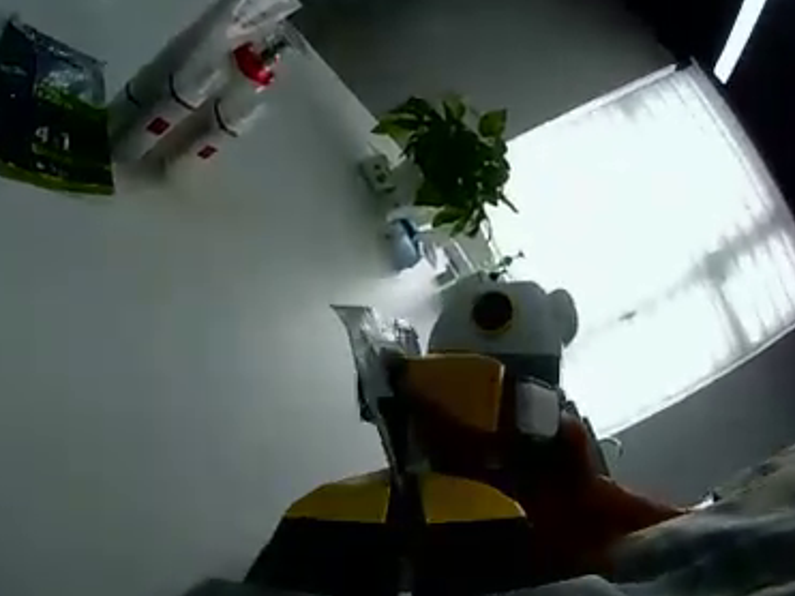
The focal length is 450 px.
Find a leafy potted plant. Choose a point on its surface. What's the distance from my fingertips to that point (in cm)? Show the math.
Where the fingertips would meet: at (388, 439), depth ≈ 12.4 cm
Leafy potted plant: at (451, 144), depth ≈ 105.1 cm
Ahead = object depth - fingertip depth = 105.1 - 12.4 = 92.7 cm
Right of the fingertips ≈ 13.0 cm
Down from the fingertips ≈ -33.7 cm
Distance = √(ahead² + right² + down²) = √(92.7² + 13.0² + (-33.7)²) = 99.5 cm
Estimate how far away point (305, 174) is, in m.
0.706
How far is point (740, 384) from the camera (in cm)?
193.2
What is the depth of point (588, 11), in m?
2.411
